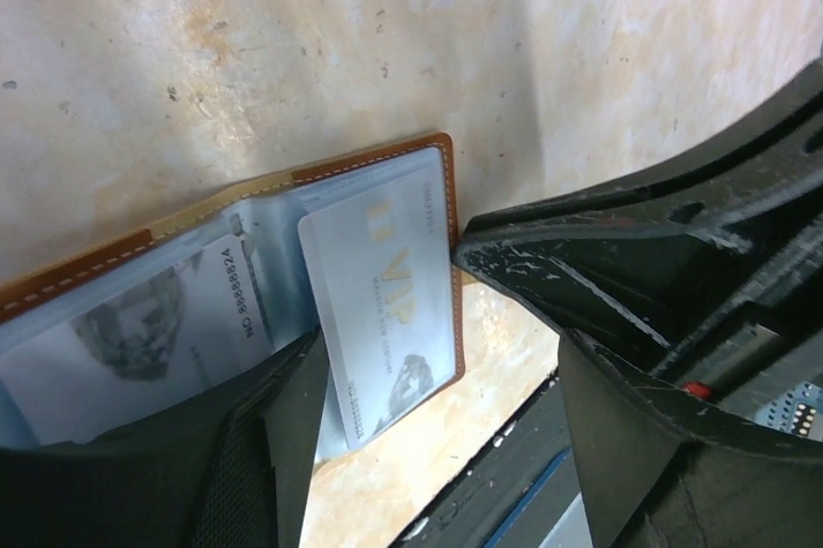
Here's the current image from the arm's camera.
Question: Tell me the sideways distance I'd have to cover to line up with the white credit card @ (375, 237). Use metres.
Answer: Left by 0.021 m

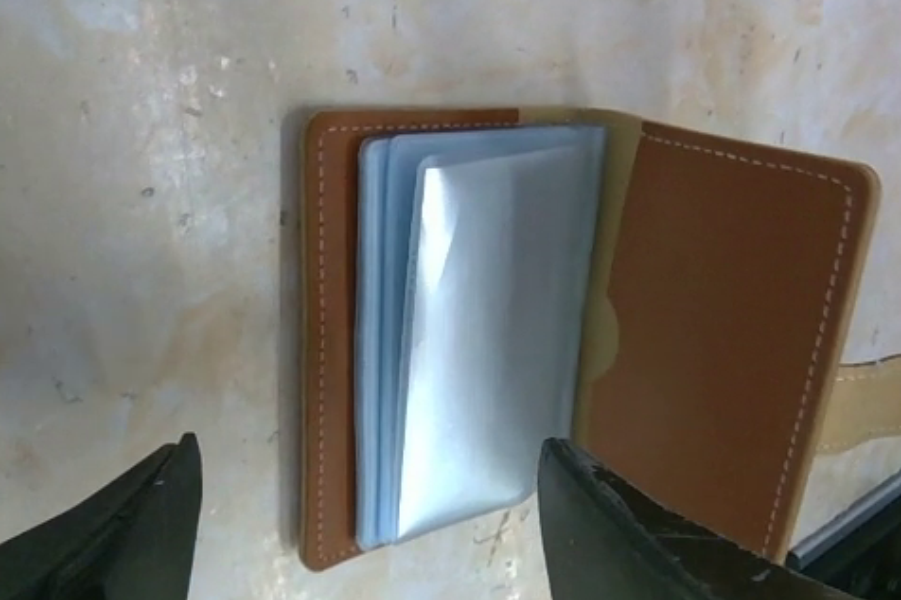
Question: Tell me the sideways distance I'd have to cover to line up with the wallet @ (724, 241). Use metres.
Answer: Right by 0.072 m

